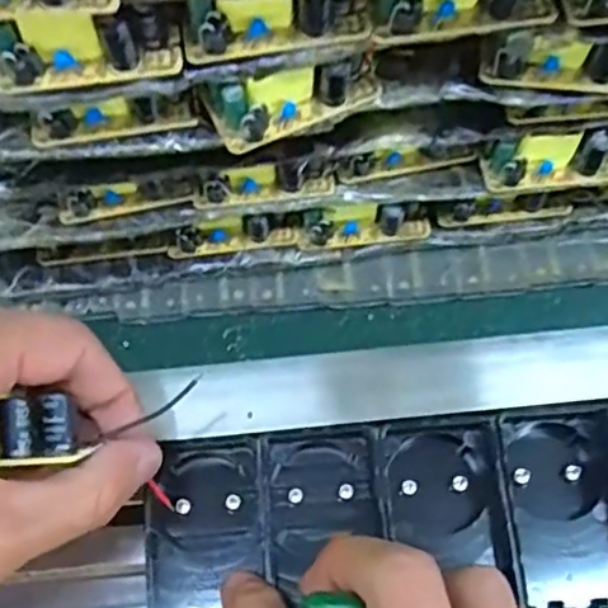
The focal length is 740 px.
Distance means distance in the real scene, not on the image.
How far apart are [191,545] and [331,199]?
166mm

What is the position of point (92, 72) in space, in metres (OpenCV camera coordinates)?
(-0.072, -0.078, 0.260)

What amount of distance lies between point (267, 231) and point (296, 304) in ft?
0.125

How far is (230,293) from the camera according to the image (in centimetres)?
36.5

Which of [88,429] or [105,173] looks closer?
[88,429]

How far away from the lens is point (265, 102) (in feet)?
0.919

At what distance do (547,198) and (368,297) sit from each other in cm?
9.6

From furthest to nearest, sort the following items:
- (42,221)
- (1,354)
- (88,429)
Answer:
(42,221) → (88,429) → (1,354)

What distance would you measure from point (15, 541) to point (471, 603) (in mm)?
129

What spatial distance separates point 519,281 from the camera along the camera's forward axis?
0.368 meters

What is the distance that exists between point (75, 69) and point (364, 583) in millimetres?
193

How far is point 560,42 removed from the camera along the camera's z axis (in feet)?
0.906

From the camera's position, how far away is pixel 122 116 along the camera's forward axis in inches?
11.37

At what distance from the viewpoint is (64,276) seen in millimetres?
362

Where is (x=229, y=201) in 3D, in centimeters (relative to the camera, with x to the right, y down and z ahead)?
(-3.4, -4.6, 33.9)

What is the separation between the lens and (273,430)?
275mm

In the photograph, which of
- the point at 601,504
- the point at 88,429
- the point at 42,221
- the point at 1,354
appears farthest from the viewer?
the point at 42,221

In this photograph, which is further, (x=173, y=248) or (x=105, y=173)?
(x=173, y=248)

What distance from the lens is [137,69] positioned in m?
0.260

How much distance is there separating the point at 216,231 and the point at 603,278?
190mm

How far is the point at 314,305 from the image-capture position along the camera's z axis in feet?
1.198

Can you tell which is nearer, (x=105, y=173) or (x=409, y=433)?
(x=409, y=433)

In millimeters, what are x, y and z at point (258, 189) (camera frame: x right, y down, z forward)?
(-21, -51, 339)
